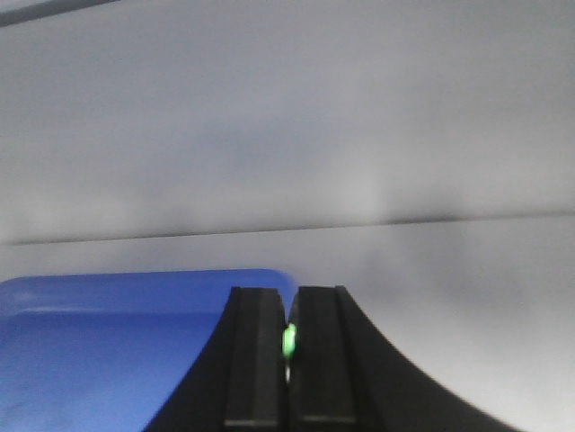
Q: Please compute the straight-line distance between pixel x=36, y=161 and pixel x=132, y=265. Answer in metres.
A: ~0.193 meters
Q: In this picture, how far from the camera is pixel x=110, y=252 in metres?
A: ~0.528 meters
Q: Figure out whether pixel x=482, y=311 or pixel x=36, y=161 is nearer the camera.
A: Pixel x=482, y=311
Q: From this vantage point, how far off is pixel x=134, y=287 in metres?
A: ~0.410 meters
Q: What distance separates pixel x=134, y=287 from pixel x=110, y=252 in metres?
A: ~0.137 meters
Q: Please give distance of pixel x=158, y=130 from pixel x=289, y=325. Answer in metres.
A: ~0.435 meters
